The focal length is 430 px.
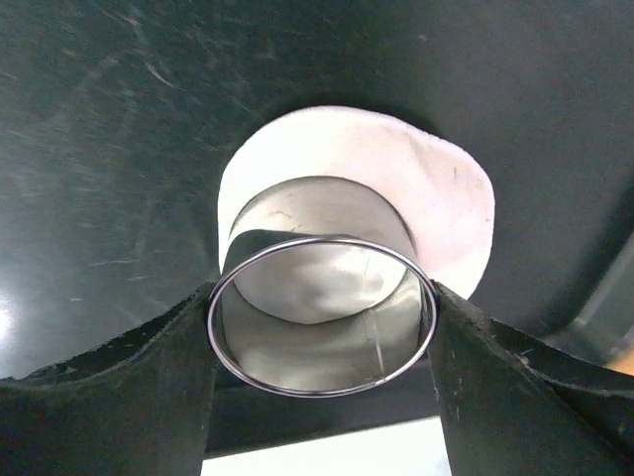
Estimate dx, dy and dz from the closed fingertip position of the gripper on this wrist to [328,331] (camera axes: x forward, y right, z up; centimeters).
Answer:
(0.5, 0.2, -1.6)

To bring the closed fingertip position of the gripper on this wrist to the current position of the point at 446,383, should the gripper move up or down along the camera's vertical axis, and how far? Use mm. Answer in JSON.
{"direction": "down", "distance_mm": 23}

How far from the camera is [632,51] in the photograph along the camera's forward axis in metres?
0.14

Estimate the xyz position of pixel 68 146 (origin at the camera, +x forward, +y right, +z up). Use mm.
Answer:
(120, -69, 26)

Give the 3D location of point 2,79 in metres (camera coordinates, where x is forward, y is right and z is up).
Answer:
(0.107, -0.078, 0.039)

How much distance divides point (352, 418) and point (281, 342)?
0.09 m

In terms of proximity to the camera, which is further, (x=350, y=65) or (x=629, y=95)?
(x=629, y=95)

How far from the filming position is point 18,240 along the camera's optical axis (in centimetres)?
13.4

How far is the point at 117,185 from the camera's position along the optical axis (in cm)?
13.0

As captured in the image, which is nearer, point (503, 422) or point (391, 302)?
point (503, 422)

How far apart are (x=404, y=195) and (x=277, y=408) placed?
0.415ft

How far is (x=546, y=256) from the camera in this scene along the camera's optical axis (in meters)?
0.19

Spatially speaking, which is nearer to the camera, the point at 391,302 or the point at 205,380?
the point at 205,380

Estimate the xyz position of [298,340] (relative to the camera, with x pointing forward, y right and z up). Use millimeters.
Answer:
(152, -6, -36)

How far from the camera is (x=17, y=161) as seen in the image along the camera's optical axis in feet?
0.39

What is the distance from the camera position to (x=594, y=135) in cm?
15.5

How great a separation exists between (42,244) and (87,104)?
5.1 centimetres

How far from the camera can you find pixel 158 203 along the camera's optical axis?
136 mm

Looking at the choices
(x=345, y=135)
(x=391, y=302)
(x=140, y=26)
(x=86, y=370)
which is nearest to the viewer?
(x=86, y=370)

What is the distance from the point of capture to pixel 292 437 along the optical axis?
0.654 feet

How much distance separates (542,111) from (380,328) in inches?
3.67

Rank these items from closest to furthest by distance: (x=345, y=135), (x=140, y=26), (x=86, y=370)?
(x=86, y=370)
(x=140, y=26)
(x=345, y=135)

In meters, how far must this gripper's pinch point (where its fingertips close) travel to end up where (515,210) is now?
0.09

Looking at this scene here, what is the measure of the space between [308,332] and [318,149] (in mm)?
66

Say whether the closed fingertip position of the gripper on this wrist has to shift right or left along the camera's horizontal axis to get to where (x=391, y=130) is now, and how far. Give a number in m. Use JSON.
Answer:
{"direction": "right", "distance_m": 0.020}

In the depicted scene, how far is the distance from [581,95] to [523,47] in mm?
33

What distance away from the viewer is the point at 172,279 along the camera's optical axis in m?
0.16
